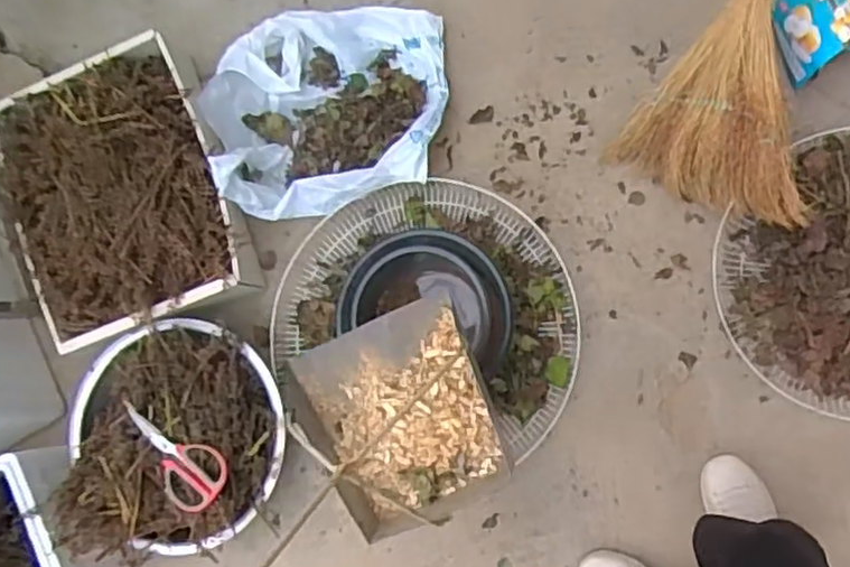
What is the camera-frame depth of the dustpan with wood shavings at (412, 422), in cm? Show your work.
Opposite edges: (353, 332), (440, 523)
Physical span across the line of sight ≈ 27.5 cm
Apparent span = √((440 − 353)² + (523 − 332)²) = 210 px
Focal length ≈ 760 px
Depth = focal length × physical span ÷ apparent span = 760 × 27.5 ÷ 210 = 99.5 cm
